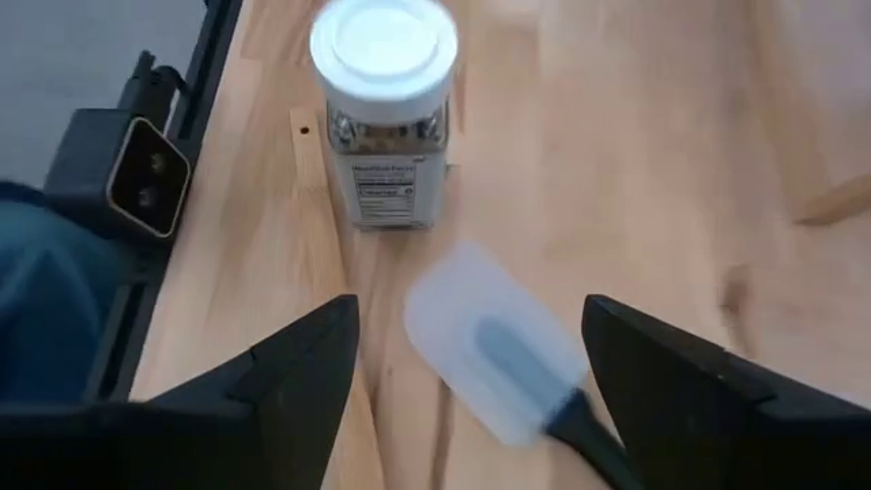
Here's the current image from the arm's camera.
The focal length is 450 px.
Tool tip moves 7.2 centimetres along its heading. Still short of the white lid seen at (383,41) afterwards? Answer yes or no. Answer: no
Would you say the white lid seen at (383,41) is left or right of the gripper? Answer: left
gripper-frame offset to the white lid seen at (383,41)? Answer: 2.6 centimetres to the left, 6.6 centimetres up, 4.5 centimetres forward
